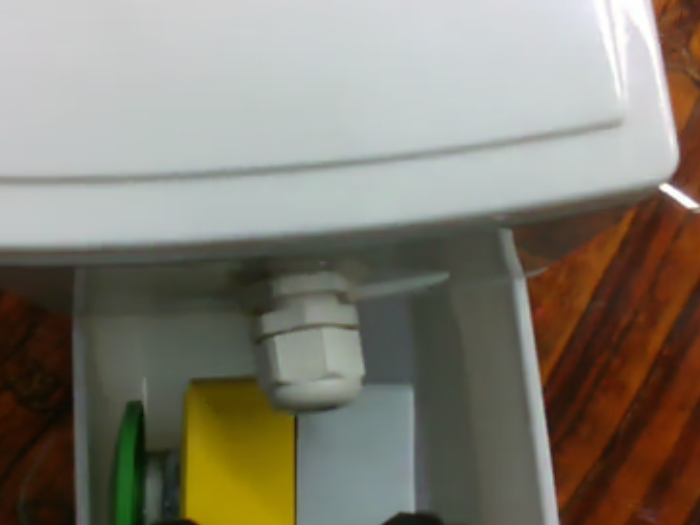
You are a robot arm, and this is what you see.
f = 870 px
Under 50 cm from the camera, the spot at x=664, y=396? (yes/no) yes
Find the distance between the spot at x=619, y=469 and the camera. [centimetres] 37.5 cm.
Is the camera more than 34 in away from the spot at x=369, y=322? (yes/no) no
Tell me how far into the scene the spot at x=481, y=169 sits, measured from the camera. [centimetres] Maybe 19.3 cm.
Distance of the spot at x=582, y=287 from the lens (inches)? Close to 15.4 in.
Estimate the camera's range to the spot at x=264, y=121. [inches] Close to 7.5 in.
